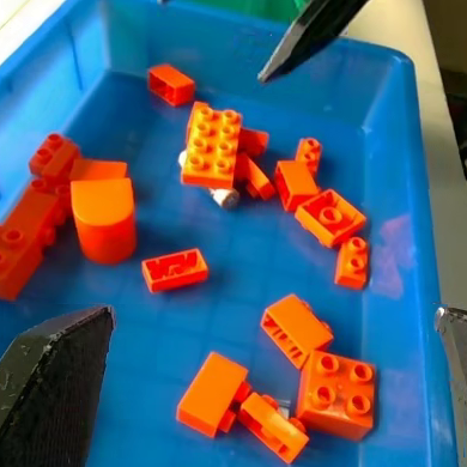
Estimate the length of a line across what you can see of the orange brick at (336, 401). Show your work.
True size ≈ 3.3 cm
Opposite edges: (328, 433), (347, 358)
Apparent size = sqrt((347 - 328)^2 + (433 - 358)^2) = 77 px
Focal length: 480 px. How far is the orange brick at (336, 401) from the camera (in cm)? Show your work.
Depth = focal length * true size / apparent size = 480 * 3.3 / 77 = 20.6 cm
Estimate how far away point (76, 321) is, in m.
0.081
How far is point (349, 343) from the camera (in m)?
0.231
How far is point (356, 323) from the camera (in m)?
0.238
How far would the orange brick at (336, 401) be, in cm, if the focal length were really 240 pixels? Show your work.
Depth = focal length * true size / apparent size = 240 * 3.3 / 77 = 10.3 cm
